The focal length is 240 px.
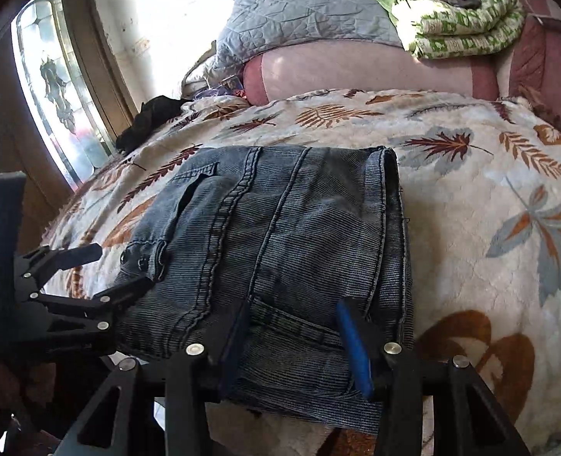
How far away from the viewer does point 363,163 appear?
0.17 metres

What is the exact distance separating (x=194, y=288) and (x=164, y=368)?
0.07m

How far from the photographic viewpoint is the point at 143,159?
1.430 feet

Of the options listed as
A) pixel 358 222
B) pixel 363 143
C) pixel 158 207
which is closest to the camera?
pixel 358 222

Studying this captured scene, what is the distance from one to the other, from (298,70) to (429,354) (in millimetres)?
732

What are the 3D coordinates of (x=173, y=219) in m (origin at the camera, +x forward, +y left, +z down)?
(0.170, 0.082, -0.007)

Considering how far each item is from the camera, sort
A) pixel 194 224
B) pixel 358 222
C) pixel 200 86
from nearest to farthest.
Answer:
pixel 358 222
pixel 194 224
pixel 200 86

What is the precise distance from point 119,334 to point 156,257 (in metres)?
0.06

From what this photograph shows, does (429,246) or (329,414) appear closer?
(329,414)

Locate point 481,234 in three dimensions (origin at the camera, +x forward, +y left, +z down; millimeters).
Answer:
(136, -156, 3)

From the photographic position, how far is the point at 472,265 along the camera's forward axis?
0.12 m

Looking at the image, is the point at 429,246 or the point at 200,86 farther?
the point at 200,86

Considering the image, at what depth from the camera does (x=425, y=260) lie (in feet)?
0.46

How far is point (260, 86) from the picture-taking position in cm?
66.5

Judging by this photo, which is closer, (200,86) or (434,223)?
(434,223)

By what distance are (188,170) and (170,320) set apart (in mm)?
152

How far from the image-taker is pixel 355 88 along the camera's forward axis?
558 millimetres

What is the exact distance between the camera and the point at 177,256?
0.15m

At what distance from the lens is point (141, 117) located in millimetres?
750

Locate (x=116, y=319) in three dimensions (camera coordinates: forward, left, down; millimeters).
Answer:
(118, 107, 56)

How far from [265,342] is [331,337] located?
34 millimetres

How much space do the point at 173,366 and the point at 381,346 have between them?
0.240 feet

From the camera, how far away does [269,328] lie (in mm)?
119
